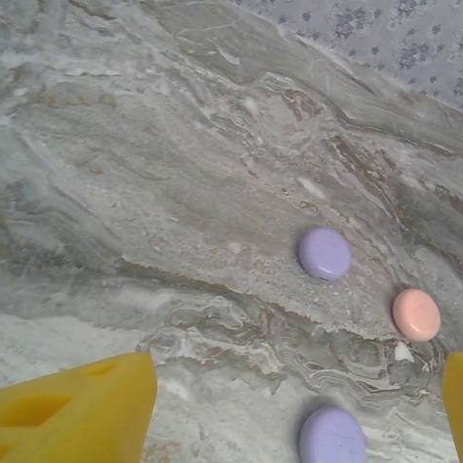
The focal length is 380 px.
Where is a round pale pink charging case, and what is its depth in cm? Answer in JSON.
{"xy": [416, 311], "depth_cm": 34.4}
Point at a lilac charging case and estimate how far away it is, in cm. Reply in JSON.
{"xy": [332, 438], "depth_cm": 25.5}
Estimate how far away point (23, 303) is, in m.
0.225
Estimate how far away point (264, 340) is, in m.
0.285
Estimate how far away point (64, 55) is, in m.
0.318
